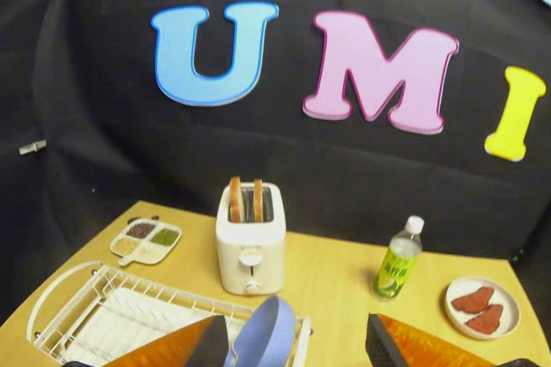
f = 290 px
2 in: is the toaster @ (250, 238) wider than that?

yes

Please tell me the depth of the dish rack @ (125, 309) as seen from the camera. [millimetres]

The dish rack @ (125, 309) sits about 415 mm away.

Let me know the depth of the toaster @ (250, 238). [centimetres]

The camera is 45.3 cm from the toaster @ (250, 238).

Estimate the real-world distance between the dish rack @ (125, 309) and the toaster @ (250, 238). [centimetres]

approx 28.4 cm

